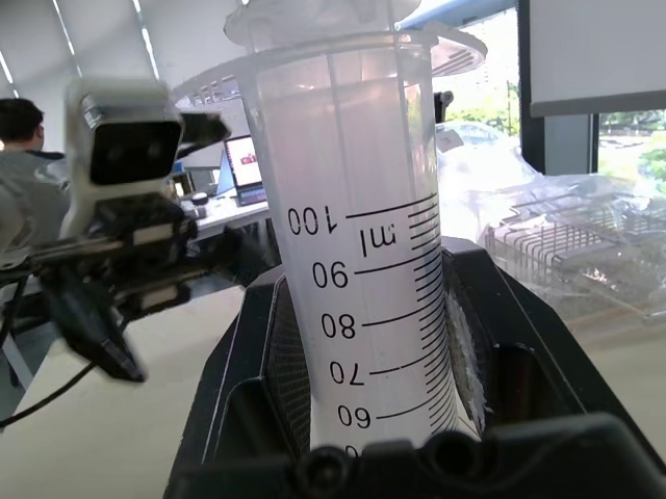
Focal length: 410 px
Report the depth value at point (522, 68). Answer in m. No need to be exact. 0.79 metres
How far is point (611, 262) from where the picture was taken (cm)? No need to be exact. 38 centimetres
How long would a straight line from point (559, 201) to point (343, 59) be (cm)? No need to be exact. 46 centimetres
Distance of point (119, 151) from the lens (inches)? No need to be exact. 7 inches
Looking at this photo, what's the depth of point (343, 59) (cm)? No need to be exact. 7 centimetres
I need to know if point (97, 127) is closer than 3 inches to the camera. no
